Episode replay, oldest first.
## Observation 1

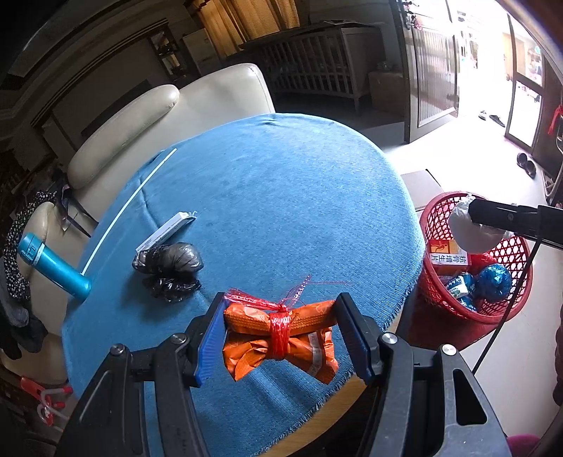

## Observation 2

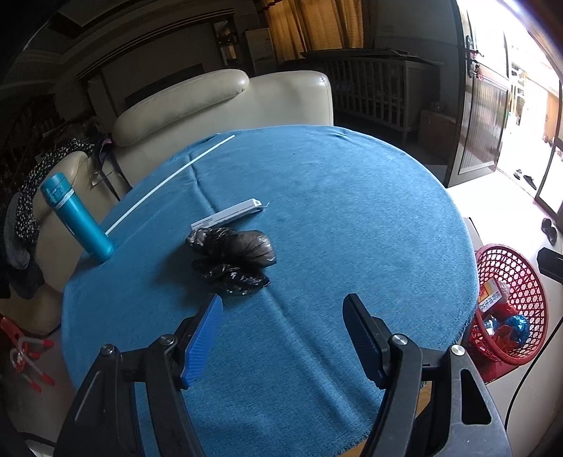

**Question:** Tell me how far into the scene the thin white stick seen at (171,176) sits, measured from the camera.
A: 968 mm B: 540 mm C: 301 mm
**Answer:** B

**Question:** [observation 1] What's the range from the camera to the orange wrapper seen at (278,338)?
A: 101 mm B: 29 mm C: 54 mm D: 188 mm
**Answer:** A

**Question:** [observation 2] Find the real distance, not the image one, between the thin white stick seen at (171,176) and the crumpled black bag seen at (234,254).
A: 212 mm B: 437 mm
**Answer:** B

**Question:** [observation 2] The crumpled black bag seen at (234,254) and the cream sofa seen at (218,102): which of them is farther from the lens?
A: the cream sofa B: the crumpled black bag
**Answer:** A

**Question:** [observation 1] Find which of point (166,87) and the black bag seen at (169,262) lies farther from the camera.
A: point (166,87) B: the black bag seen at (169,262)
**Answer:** A

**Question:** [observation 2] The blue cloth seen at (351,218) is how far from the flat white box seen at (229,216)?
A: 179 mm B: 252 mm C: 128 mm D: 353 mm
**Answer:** A

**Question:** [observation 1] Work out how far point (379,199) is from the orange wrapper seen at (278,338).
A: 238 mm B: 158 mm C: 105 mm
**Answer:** A

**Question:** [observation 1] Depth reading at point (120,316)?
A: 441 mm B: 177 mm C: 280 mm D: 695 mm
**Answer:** C

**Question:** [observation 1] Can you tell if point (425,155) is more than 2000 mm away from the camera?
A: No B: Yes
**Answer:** A

